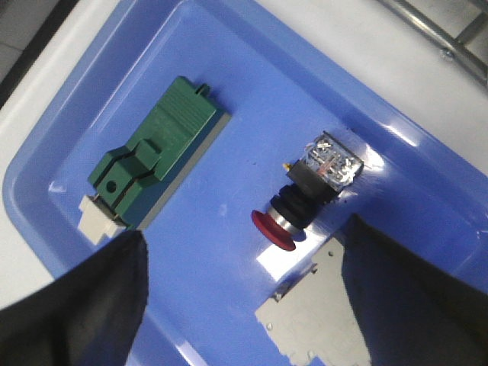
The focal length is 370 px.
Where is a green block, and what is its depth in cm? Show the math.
Pixel: (136, 177)
Opposite edges: (110, 209), (209, 87)
Size in the image = √((209 − 110)² + (209 − 87)²) = 157 px
Physical size ≈ 11.3 cm
Distance = focal length × physical size / size in the image = 370 × 11.3 / 157 = 26.6 cm
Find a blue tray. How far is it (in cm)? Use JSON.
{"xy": [284, 93], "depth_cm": 27.7}
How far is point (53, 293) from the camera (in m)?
0.076
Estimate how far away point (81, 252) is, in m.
0.321
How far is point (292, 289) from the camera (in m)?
0.233
